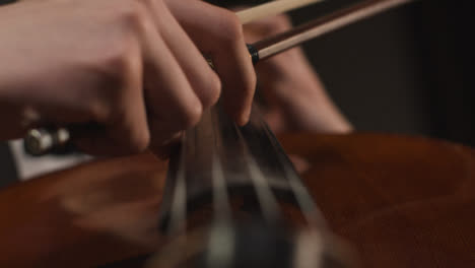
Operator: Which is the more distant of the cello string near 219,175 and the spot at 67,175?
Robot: The spot at 67,175 is further away.
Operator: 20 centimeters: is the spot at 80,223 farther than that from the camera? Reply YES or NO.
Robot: YES
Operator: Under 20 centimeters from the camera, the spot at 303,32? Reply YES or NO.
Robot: NO
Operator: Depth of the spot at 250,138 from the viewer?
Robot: About 36.9 centimeters from the camera.
